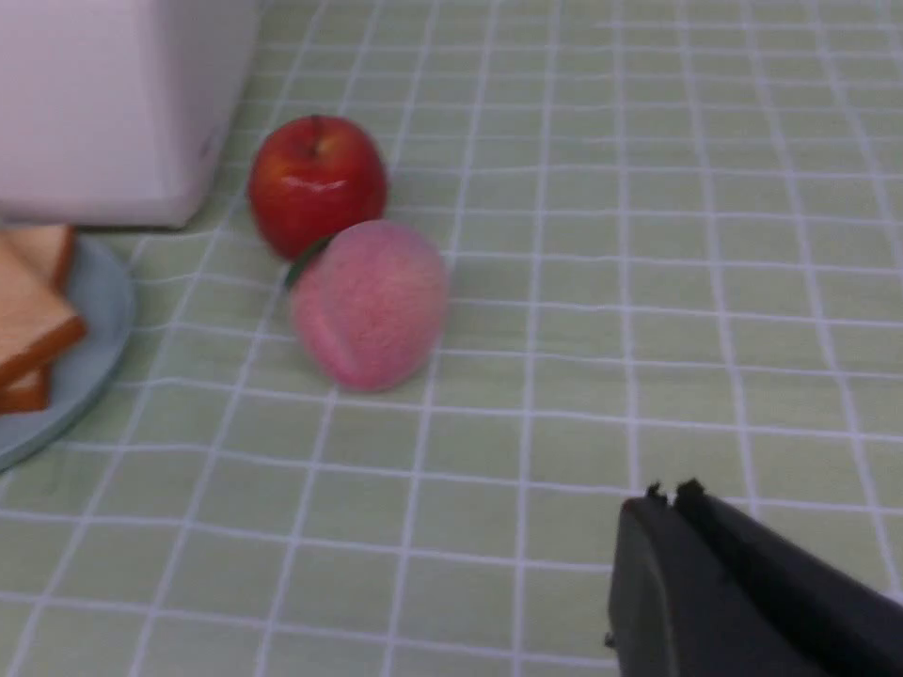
Operator: If this photo were rotated 180 degrees, would the shiny red apple seen at (316,181) end up left of centre?
A) no B) yes
Robot: A
Operator: If this picture were rotated 90 degrees counterclockwise, which of the fuzzy pink peach seen at (371,288) or the shiny red apple seen at (316,181) would be further left?
A) the fuzzy pink peach B) the shiny red apple
Robot: B
Operator: Which side edge of the image, right or left, would the shiny red apple seen at (316,181) reach if pushed sideways along the longest route out?
A) left B) right
Robot: B
